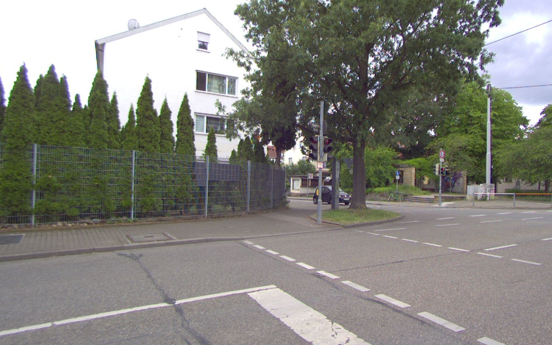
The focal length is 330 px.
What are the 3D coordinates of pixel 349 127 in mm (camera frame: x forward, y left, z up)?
(14789, -3258, 1923)

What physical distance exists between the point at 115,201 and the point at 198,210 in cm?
294

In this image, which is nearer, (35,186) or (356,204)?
(35,186)

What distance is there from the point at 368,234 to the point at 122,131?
797 cm

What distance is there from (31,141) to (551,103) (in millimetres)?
49480

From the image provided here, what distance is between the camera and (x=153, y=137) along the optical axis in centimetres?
1070

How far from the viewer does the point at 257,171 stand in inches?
590

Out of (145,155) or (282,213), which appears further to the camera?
(282,213)

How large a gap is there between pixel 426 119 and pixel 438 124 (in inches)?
96.1

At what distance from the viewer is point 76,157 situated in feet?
31.1

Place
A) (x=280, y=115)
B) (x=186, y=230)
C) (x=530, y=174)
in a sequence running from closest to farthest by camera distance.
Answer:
(x=186, y=230), (x=280, y=115), (x=530, y=174)

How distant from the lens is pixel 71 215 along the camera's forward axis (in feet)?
31.5

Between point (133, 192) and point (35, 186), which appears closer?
point (35, 186)

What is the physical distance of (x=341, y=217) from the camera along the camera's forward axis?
12.2m

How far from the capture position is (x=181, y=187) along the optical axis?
11213mm

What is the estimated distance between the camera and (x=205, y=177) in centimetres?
1177

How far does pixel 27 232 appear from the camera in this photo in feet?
25.5

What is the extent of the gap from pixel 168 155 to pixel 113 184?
1.91 metres

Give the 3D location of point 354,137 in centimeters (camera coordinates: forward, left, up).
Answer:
(1443, -343, 147)

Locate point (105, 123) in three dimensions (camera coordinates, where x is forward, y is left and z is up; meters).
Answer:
(10.00, 5.10, 1.40)

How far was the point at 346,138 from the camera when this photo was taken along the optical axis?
1581cm

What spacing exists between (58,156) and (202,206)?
4629 mm

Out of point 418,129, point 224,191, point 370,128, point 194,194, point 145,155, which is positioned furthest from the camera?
point 418,129
